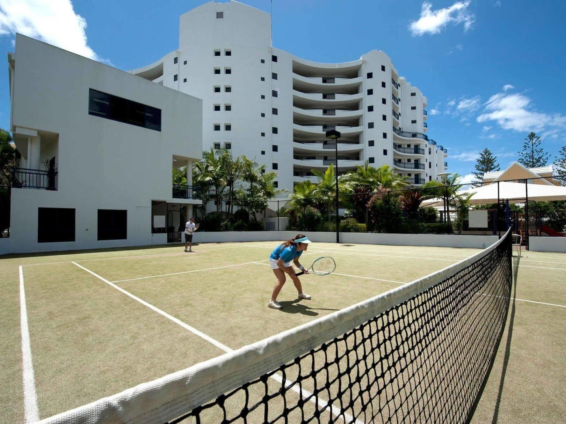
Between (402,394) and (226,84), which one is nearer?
(402,394)

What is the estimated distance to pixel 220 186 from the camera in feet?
110

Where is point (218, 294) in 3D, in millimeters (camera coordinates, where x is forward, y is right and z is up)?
(7777, -1597, -2033)

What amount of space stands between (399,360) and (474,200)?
21.0m

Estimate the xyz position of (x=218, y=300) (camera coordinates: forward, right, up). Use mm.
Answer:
(7172, -1466, -2020)

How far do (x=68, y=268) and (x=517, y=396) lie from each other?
13.6 meters

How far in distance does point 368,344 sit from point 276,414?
2038 millimetres

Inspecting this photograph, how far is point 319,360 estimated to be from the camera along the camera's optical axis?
426 centimetres

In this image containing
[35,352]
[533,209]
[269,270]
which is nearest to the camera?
[35,352]

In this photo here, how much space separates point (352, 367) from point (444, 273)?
2223 millimetres

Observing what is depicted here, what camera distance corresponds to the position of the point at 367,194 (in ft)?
83.1

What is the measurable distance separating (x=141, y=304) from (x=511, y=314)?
764 cm

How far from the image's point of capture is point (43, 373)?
153 inches

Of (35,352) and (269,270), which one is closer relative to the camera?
(35,352)

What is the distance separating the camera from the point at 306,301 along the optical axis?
280 inches

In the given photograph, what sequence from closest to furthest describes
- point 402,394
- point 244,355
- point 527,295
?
point 244,355, point 402,394, point 527,295

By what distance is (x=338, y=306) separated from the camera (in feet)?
21.8

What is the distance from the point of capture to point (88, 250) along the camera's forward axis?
18.6 m

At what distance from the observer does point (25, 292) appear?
7995mm

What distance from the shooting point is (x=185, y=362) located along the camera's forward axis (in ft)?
13.5

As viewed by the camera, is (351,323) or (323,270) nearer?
(351,323)

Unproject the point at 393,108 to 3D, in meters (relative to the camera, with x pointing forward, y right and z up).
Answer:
(58.94, 20.55, 19.28)

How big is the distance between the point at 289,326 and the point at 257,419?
238cm
